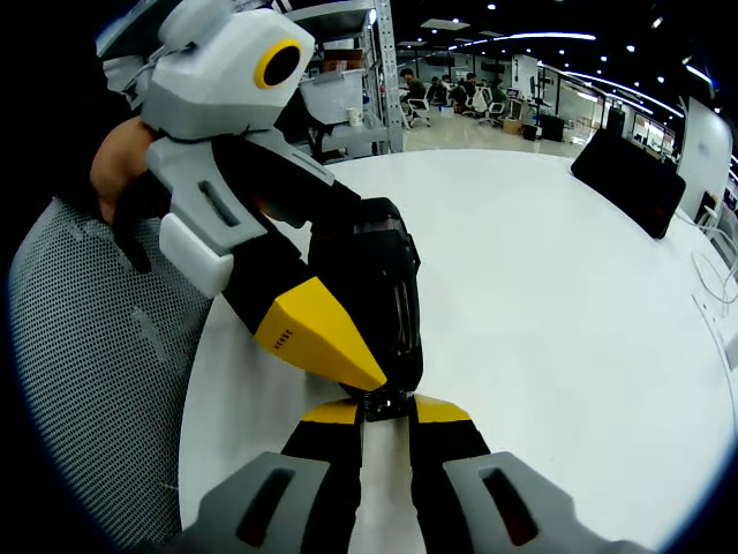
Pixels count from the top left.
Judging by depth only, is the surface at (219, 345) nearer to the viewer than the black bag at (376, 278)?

no

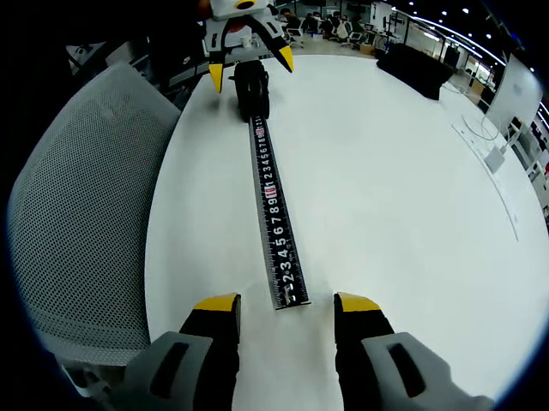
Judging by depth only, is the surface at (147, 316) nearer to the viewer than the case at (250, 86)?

yes

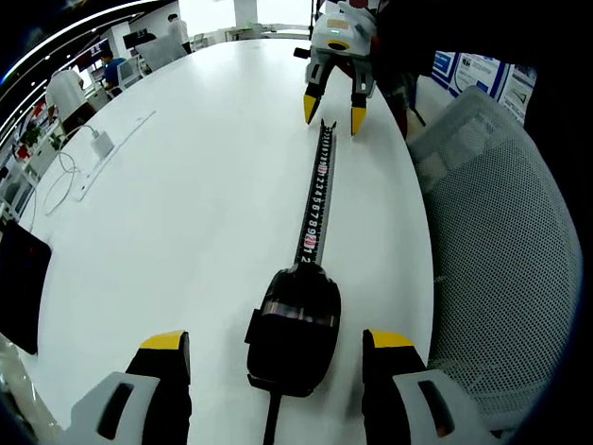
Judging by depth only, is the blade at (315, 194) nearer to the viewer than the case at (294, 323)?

no

